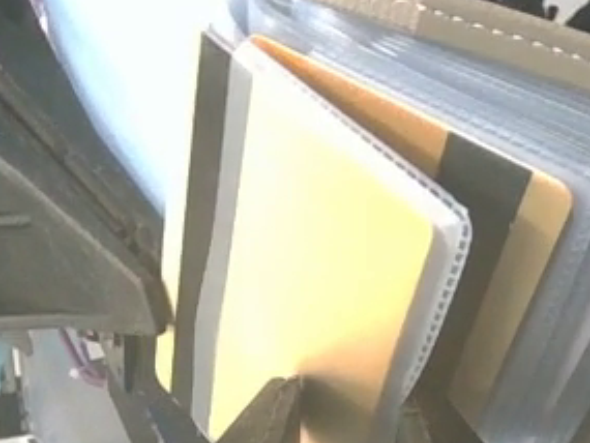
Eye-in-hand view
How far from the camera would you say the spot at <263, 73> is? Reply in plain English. The spot at <263, 73> has a depth from the camera of 14 cm.
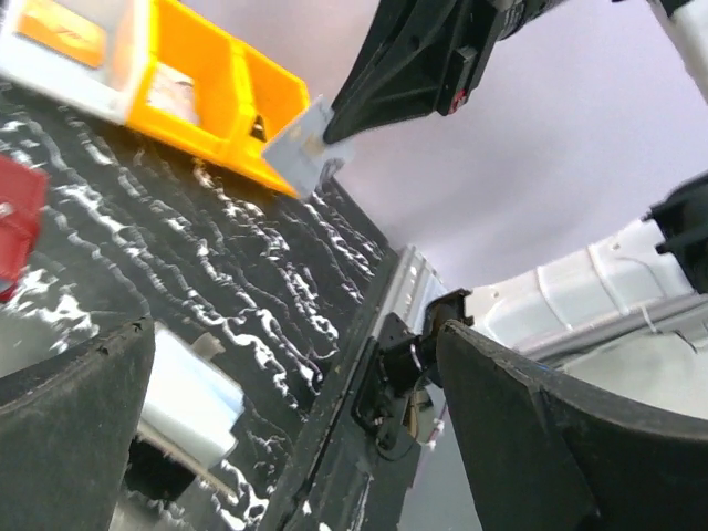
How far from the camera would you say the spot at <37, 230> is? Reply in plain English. The spot at <37, 230> has a depth from the camera of 35 cm.
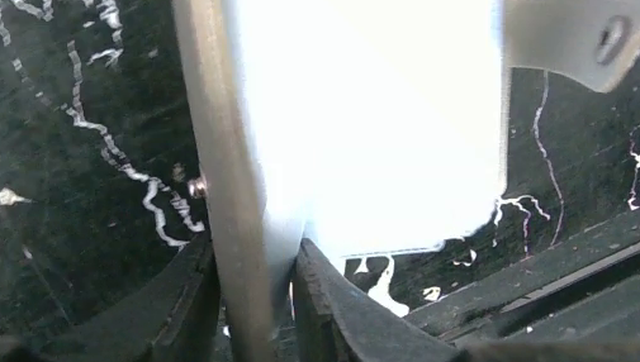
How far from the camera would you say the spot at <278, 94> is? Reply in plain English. The spot at <278, 94> has a depth from the camera of 14 cm.
